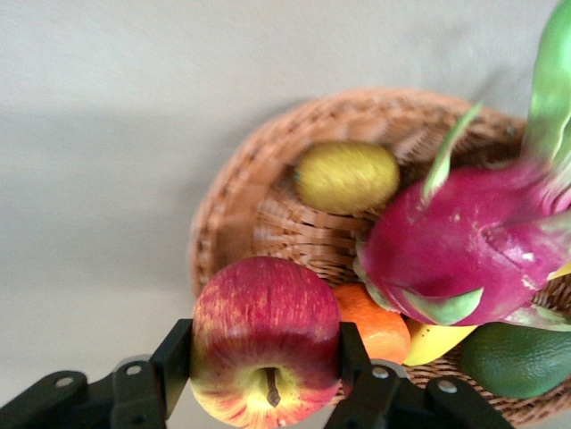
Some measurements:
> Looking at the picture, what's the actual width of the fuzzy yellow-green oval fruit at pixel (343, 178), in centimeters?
4.5 cm.
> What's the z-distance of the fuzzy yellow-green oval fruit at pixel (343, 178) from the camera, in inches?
8.1 in.
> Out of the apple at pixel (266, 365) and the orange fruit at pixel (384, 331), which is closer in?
The apple.
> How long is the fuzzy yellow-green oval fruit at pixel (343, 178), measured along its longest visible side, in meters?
0.064 m.
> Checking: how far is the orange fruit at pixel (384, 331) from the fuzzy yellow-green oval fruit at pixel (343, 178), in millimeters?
113 mm.
